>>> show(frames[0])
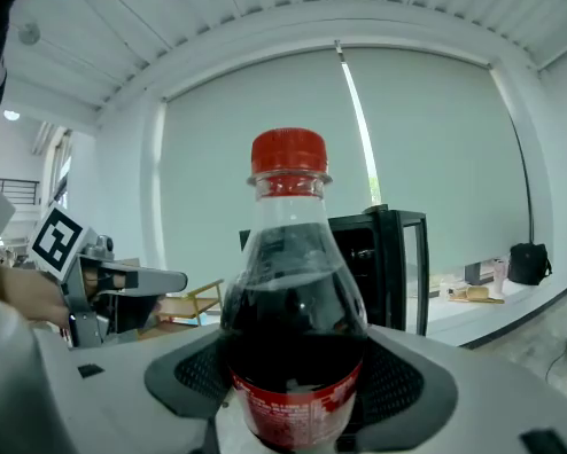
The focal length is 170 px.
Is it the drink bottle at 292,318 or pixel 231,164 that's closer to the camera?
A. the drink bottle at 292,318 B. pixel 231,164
A
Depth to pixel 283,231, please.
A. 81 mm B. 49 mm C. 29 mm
A
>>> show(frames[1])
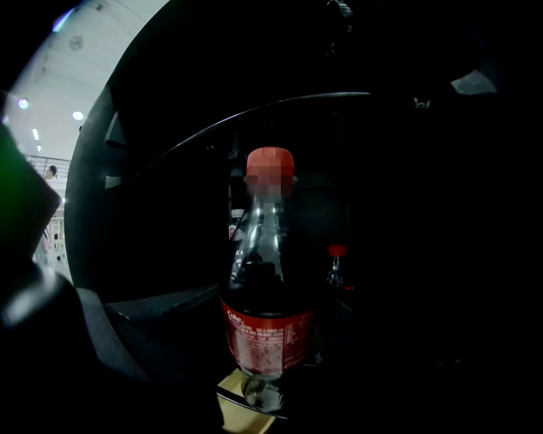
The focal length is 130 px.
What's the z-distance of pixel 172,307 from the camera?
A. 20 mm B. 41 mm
B
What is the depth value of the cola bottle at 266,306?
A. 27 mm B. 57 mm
B
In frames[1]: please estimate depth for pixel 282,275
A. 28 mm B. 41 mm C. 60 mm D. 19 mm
C
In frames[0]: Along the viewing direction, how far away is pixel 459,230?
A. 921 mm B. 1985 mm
A
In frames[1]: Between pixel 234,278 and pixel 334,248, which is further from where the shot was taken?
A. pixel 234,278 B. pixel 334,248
B
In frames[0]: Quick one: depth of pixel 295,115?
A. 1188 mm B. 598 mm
A
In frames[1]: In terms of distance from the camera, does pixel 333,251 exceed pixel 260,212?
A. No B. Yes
B
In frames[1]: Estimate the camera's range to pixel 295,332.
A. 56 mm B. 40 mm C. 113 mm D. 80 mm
A
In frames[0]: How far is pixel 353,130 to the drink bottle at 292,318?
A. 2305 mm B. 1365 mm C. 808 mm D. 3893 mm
B
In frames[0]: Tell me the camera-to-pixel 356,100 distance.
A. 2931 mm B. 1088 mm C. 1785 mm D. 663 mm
B
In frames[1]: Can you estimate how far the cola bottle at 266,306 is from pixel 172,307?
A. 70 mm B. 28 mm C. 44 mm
C
